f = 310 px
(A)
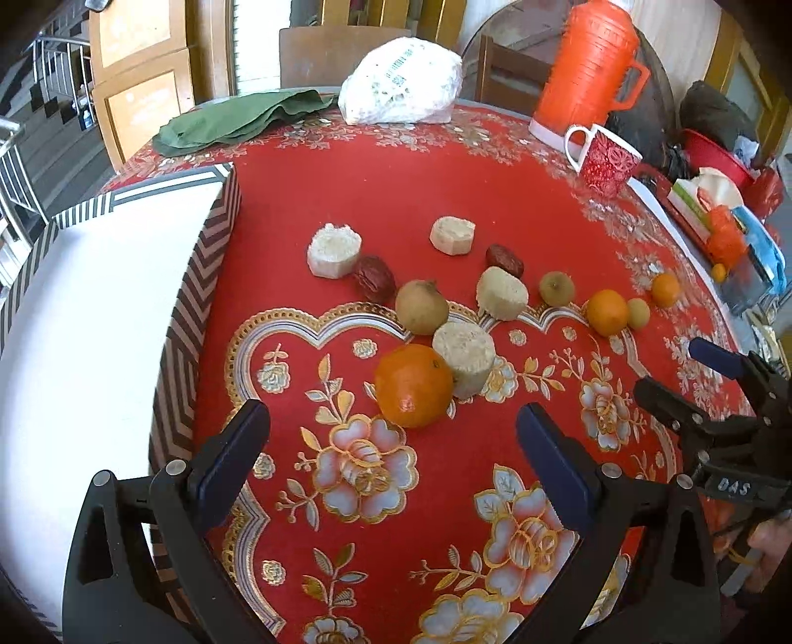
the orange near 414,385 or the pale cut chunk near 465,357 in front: The orange.
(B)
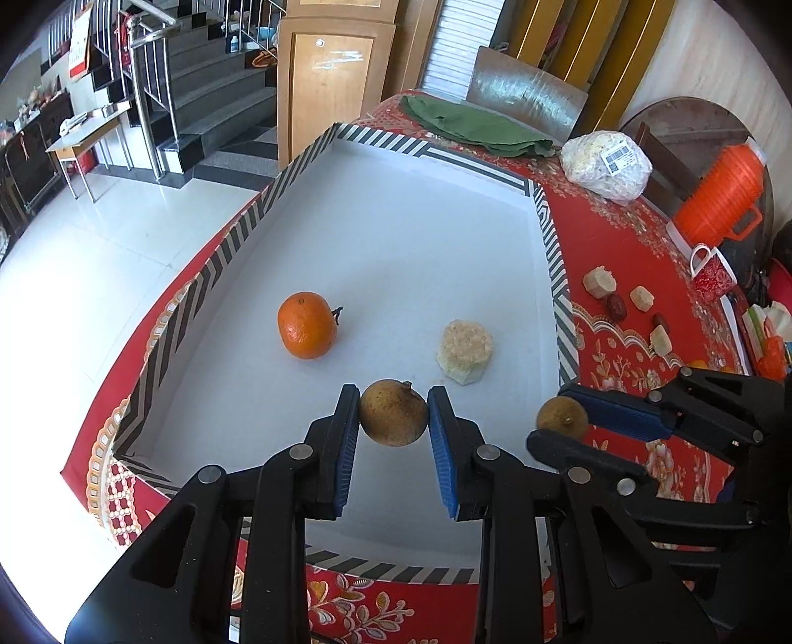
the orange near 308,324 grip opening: 3 cm.
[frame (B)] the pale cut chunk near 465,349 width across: 3 cm.
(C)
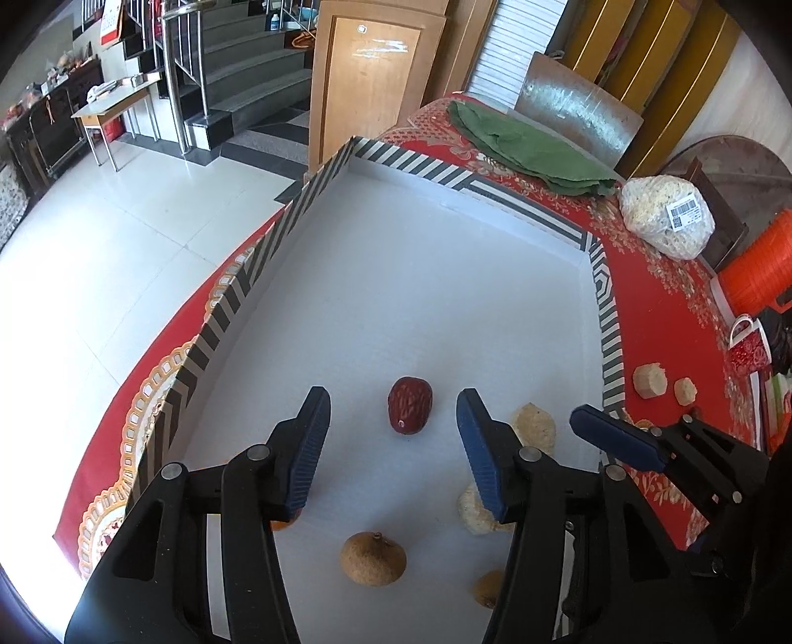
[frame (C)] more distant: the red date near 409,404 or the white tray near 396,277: The white tray.
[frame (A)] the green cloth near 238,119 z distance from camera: 27 cm.
